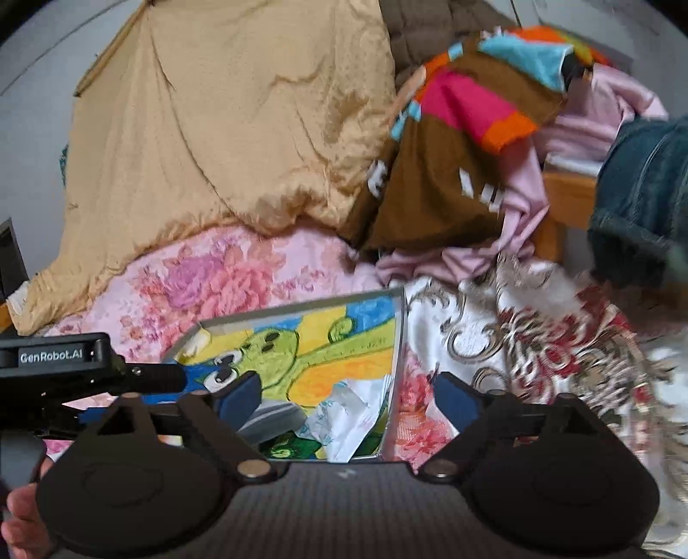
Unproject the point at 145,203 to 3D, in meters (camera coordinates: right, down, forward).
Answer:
(-0.520, -0.242, 0.672)

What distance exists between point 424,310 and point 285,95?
753 mm

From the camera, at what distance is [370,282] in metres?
0.499

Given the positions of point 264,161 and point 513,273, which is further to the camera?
point 264,161

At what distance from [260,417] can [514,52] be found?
0.520m

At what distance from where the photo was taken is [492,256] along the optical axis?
33.7 centimetres

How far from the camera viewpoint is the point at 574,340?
0.188 metres

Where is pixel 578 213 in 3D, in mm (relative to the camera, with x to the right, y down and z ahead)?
(254, -94, 274)

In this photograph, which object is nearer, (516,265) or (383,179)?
(516,265)

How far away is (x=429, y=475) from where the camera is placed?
0.176 ft

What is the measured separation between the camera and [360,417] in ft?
0.692

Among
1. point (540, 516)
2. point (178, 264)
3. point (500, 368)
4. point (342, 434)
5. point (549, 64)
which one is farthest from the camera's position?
point (178, 264)

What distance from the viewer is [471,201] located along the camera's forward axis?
1.063ft

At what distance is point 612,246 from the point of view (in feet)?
0.554

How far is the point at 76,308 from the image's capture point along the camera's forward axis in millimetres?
582

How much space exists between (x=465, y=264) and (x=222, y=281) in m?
0.433

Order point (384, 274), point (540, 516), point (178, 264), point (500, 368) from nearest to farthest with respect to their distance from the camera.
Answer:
1. point (540, 516)
2. point (500, 368)
3. point (384, 274)
4. point (178, 264)

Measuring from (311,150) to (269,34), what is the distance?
0.501 meters

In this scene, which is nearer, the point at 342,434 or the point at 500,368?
the point at 342,434

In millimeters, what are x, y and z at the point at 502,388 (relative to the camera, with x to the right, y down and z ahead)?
(118, 69, 216)

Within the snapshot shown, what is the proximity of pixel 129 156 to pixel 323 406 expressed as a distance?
90.6 centimetres

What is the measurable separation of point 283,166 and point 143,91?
60.3 centimetres

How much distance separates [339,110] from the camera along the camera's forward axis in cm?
61.1
